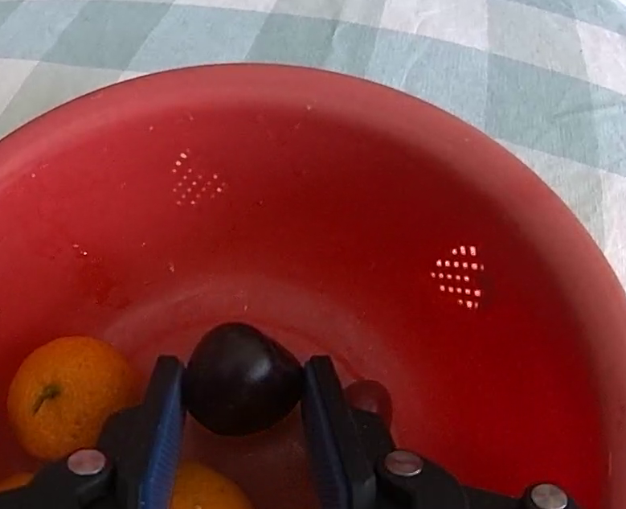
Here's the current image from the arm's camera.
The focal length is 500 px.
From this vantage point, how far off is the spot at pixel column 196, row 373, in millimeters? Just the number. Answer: 111
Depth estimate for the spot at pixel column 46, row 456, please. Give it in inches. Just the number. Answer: 4.1
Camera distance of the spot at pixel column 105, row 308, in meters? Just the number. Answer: 0.146
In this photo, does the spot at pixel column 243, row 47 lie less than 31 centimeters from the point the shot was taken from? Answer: yes
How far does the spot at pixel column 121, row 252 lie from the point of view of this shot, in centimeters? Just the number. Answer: 14.4
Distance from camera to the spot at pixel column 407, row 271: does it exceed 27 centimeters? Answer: no
